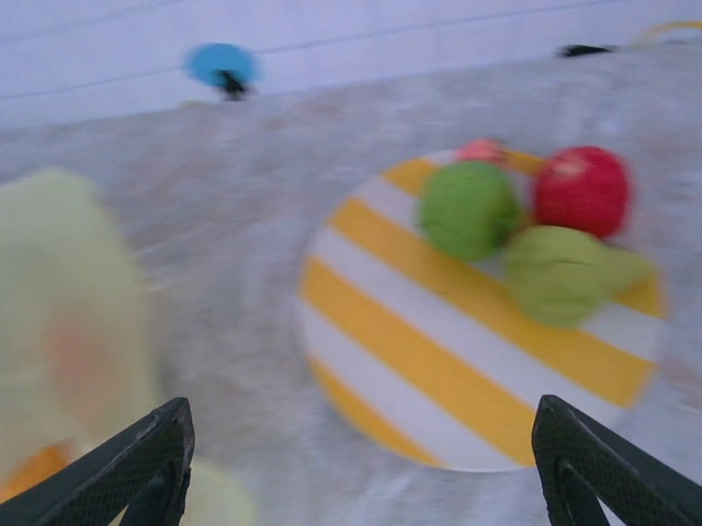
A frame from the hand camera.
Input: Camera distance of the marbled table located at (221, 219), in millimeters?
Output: About 420 millimeters.
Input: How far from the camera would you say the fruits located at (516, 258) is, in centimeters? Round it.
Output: 28 centimeters, roughly.
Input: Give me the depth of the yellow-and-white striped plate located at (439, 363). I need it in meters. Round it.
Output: Approximately 0.30 meters.
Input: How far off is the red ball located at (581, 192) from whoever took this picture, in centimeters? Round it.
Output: I'd estimate 27 centimeters.
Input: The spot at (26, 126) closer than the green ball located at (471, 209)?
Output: No
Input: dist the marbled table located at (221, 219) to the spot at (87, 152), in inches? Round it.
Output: My estimate is 10 inches.
